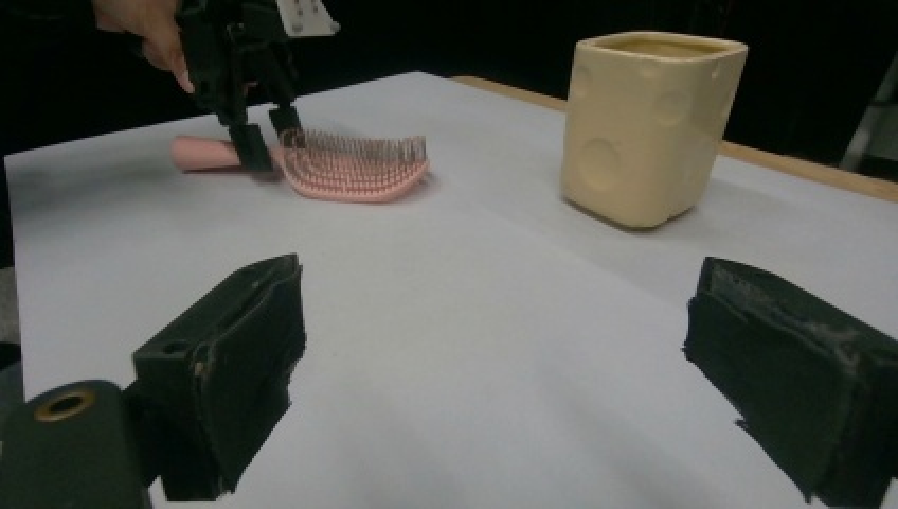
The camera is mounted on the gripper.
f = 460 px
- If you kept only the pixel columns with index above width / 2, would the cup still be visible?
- yes
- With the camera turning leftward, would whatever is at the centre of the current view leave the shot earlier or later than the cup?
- later
